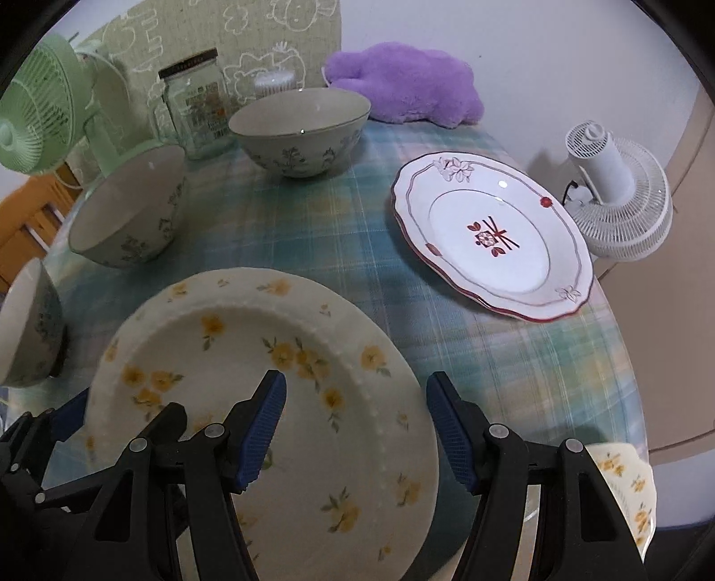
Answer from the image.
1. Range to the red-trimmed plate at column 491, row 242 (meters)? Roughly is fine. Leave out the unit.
0.20
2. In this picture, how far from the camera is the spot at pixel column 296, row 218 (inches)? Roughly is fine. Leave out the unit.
8
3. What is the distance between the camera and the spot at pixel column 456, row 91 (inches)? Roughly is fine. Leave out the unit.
11
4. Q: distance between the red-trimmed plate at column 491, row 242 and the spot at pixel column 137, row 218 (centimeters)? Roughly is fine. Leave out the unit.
26
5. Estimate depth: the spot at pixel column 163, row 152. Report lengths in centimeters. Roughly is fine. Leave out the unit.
17
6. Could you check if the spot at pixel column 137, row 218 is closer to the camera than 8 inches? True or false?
true
